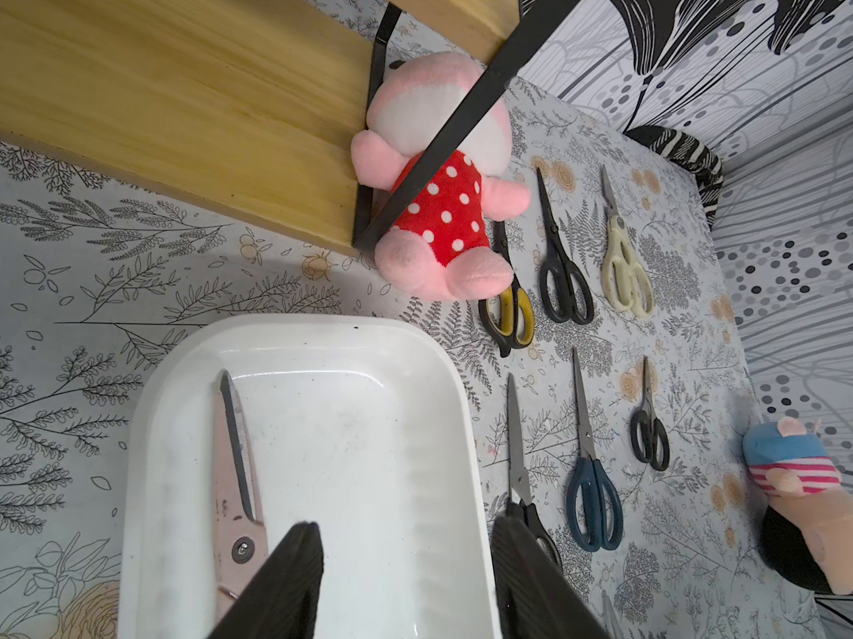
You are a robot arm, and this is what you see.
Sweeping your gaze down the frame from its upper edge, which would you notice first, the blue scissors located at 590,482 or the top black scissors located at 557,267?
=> the top black scissors
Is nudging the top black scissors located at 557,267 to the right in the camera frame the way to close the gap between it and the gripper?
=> no
